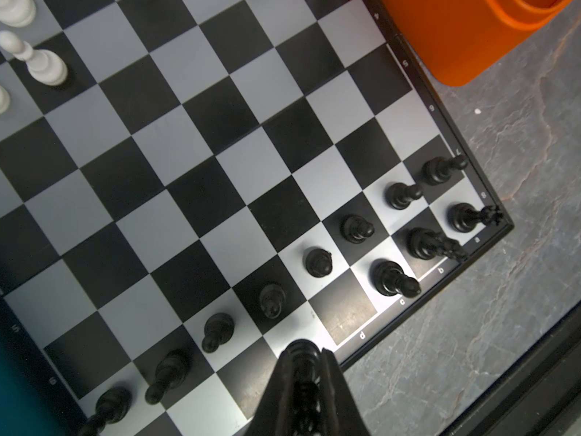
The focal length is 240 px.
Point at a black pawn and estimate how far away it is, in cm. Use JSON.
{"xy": [219, 329], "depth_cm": 12.6}
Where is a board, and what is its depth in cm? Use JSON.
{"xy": [235, 122], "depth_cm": 14.3}
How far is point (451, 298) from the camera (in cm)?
17.5
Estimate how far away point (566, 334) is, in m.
0.183
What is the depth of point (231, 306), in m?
0.140
